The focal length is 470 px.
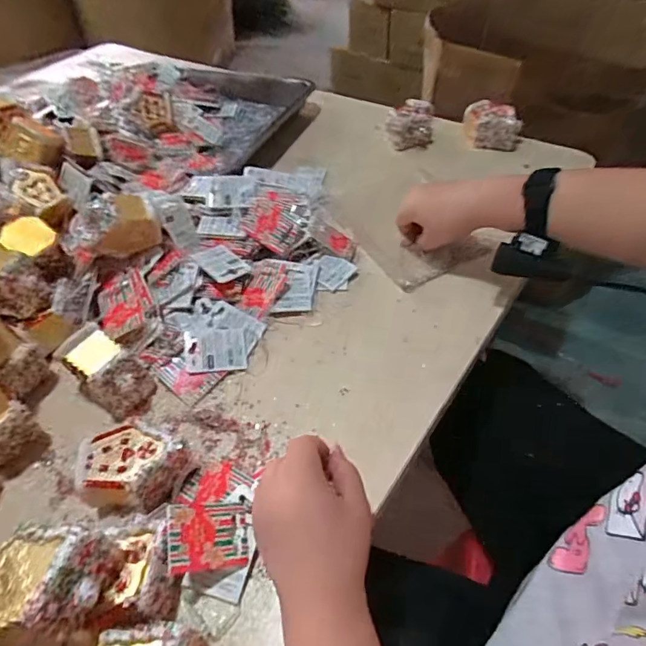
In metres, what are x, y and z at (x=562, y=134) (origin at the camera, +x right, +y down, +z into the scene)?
(0.533, -0.420, 1.052)

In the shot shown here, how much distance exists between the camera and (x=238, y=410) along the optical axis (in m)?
0.45

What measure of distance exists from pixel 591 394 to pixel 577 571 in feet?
3.53

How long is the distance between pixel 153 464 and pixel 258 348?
0.16 m

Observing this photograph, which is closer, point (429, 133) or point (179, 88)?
point (429, 133)

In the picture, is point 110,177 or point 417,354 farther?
point 110,177

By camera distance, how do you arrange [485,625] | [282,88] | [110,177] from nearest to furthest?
[485,625], [110,177], [282,88]

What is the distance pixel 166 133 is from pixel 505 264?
57.2cm

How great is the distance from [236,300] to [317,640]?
0.34 metres

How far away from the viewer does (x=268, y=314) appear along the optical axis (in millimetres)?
511

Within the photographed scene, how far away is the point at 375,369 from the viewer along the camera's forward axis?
47.1 cm

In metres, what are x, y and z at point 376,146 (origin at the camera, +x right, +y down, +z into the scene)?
(0.084, -0.276, 0.736)

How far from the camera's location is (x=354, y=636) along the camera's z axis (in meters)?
0.29

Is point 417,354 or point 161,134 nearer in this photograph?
point 417,354

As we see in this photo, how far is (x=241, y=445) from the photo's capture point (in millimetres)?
421

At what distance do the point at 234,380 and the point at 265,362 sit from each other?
1.41 inches

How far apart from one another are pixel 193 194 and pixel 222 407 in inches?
11.44

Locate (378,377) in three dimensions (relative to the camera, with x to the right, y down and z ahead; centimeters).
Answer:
(5.5, 5.4, 46.3)

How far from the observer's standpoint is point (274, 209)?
1.859 ft

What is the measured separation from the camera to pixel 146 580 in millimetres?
308

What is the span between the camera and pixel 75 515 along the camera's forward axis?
0.39 meters

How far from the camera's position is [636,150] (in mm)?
1169

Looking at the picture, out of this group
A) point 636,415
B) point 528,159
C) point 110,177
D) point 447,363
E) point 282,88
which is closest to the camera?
point 447,363
